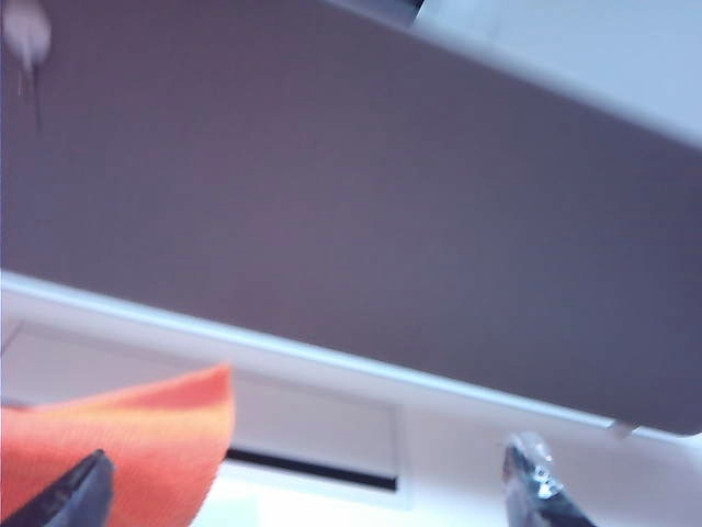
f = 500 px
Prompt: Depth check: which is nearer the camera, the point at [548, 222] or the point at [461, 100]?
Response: point at [461, 100]

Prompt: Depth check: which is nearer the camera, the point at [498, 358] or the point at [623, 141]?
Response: point at [623, 141]

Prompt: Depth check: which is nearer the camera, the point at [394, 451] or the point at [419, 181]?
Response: point at [419, 181]

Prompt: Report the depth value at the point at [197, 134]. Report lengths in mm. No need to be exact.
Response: 396

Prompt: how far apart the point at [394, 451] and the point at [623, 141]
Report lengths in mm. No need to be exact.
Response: 351

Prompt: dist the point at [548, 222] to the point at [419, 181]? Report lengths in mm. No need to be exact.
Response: 125

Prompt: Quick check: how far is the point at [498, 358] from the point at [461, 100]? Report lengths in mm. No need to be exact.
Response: 294

